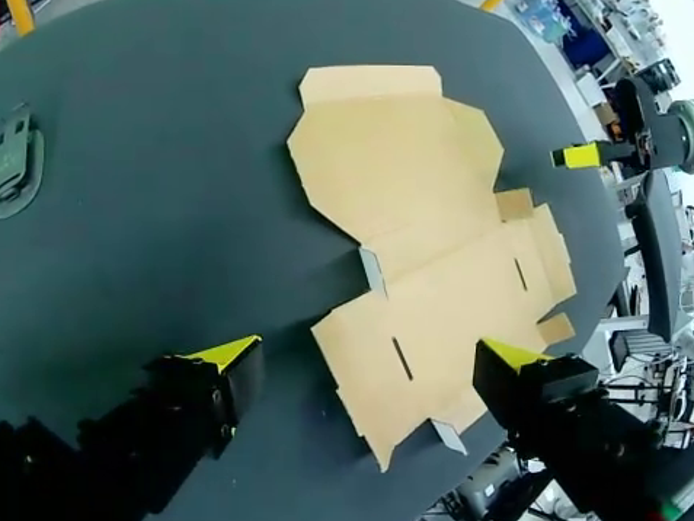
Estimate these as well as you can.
The depth of the spot at pixel (x=587, y=122) is 89 in.
The spot at pixel (x=207, y=271) lies at roughly 8 in from the camera.
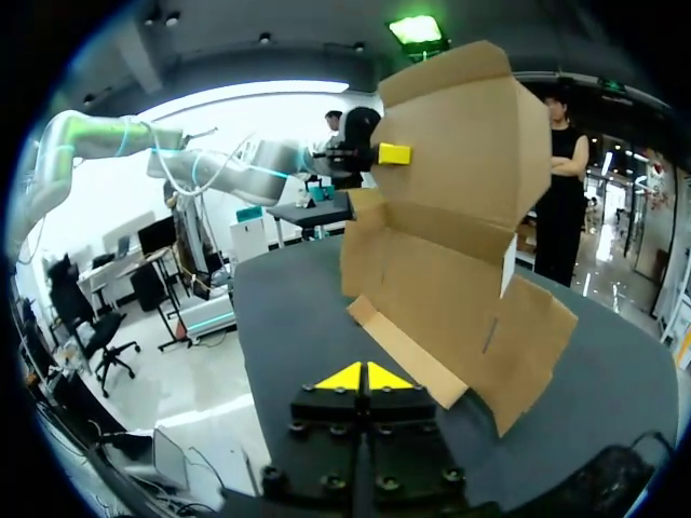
The depth of the spot at pixel (x=419, y=140) is 9 in.
The spot at pixel (x=407, y=287) lies at roughly 12 in from the camera.
